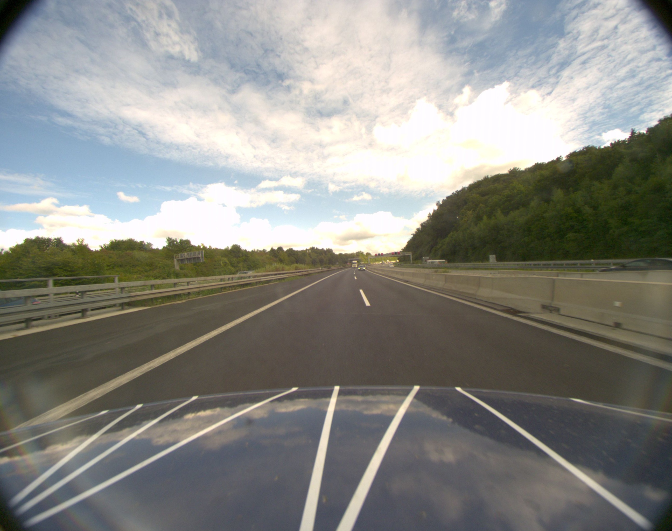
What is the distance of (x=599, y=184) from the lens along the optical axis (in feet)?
130

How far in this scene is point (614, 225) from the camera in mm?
33520

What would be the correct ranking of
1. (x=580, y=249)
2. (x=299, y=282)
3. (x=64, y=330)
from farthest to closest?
(x=580, y=249) → (x=299, y=282) → (x=64, y=330)

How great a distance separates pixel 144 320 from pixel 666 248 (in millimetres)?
50534

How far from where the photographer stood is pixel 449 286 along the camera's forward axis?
12.5m

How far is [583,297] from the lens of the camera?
211 inches

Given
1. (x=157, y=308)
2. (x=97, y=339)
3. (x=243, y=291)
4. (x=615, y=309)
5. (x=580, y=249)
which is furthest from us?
(x=580, y=249)

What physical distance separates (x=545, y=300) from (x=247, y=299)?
39.6 feet

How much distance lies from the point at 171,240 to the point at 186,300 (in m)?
67.0

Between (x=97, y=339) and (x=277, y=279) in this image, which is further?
(x=277, y=279)

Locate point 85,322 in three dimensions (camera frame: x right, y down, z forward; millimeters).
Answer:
(-8016, 1737, 7506)

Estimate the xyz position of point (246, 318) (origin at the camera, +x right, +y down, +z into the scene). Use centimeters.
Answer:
(-299, 165, 779)

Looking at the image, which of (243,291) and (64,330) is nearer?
(64,330)

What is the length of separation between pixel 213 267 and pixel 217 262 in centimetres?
416

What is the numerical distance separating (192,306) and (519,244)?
65.9 m

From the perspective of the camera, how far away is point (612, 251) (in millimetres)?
35469

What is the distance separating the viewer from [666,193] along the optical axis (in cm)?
2872

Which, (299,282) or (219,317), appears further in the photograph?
(299,282)

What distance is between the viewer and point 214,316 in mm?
8298

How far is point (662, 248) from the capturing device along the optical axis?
28871mm

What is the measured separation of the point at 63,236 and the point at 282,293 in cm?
5489

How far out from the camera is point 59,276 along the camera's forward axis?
21.1 metres

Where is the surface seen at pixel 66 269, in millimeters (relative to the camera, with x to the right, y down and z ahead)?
(-24383, 87, 21228)
